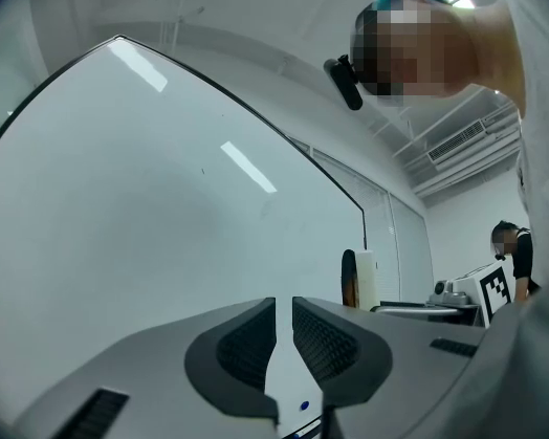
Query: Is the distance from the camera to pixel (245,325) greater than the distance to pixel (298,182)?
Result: no
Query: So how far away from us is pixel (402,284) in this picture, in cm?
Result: about 124.8 cm
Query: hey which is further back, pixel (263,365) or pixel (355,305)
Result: pixel (355,305)
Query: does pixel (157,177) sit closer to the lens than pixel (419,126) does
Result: yes
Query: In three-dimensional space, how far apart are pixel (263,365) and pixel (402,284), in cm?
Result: about 183.5 cm
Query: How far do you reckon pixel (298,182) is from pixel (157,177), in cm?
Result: about 35.6 cm
